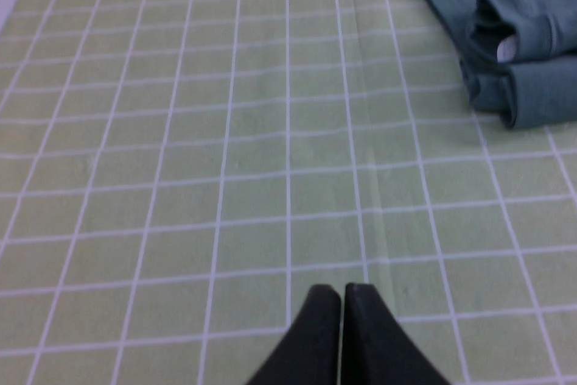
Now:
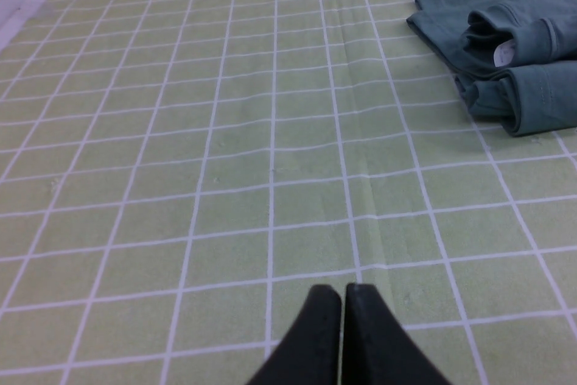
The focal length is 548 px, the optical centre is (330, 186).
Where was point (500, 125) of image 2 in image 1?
[497, 117]
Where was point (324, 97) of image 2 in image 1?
[336, 75]
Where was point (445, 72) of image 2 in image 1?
[451, 51]
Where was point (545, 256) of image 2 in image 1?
[524, 255]
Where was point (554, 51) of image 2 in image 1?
[554, 50]
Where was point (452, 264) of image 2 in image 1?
[445, 261]
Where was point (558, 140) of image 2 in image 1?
[548, 136]
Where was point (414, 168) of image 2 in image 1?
[417, 161]
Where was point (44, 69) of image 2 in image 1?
[62, 27]
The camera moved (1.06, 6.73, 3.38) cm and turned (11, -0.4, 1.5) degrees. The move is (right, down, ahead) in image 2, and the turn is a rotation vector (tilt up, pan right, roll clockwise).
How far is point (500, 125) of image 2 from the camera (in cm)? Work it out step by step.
Match in image 1: (497, 117)
Lens distortion: small
Without the rotation = (497, 117) rotated by (-11, 0.4, -1.5) degrees = (500, 218)
Parallax in y = 218 - 125 = 93 px
Pixels from centre = 218 - 186 = 32 px
Depth = (focal length × move down - pixels from centre × move ahead) / parallax = (548 × 6.73 - 32 × 3.38) / 93 = (3688.04 - 108.16) / 93 = 3579.88 / 93 = 38.5 cm
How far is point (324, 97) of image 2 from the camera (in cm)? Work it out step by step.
Match in image 1: (336, 75)
Lens distortion: small
Without the rotation = (336, 75) rotated by (-11, 0.4, -1.5) degrees = (338, 182)
Parallax in y = 182 - 97 = 85 px
Pixels from centre = 182 - 186 = -4 px
Depth = (focal length × move down - pixels from centre × move ahead) / parallax = (548 × 6.73 - (-4) × 3.38) / 85 = (3688.04 - (-13.52)) / 85 = 3701.56 / 85 = 43.5 cm
